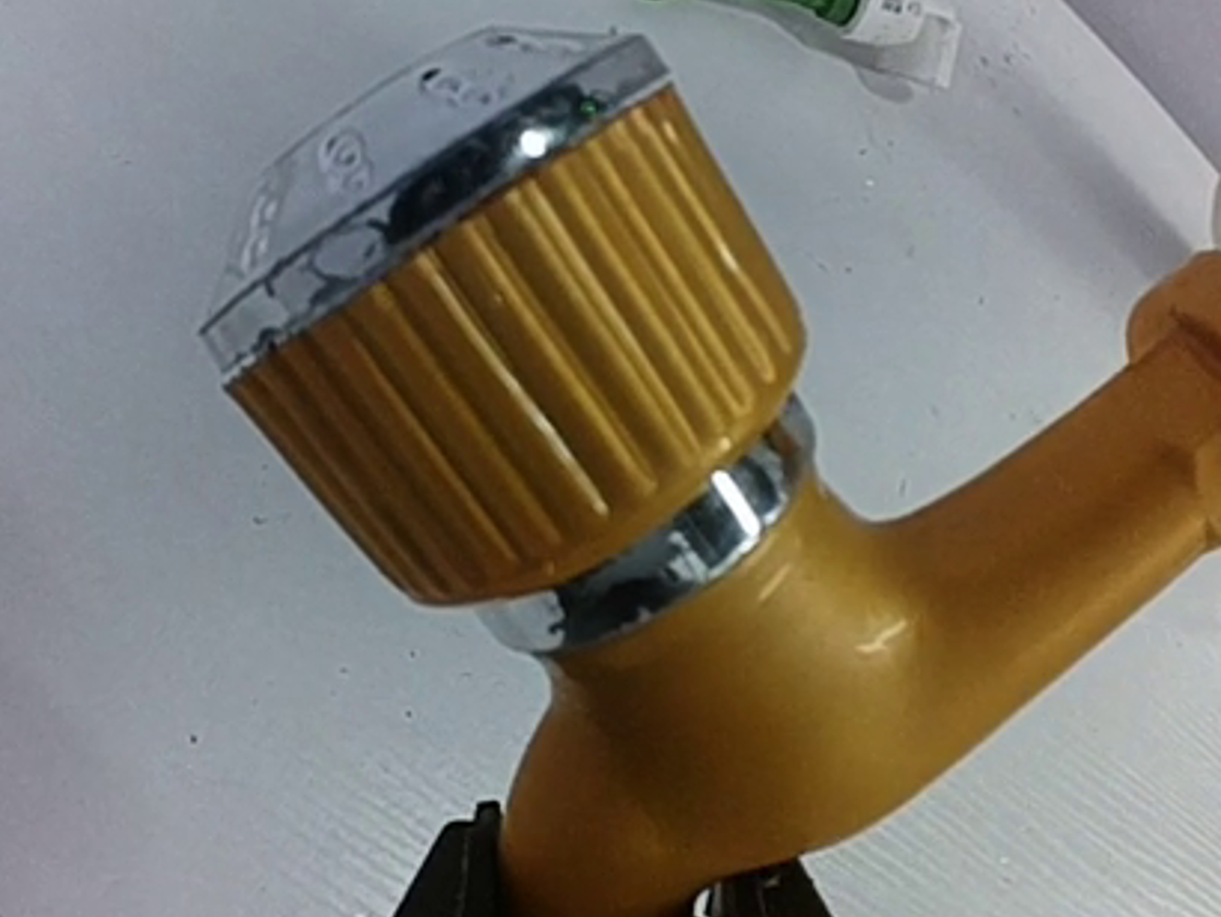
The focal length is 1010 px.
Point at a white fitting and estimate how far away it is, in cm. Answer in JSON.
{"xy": [903, 19], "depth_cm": 40.3}
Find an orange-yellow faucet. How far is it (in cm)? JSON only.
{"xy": [507, 320], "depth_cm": 5.7}
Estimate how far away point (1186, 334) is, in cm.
8.2
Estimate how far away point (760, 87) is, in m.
0.394
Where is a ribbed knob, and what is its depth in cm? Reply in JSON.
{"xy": [546, 379], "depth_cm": 5.8}
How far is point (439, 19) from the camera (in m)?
0.329
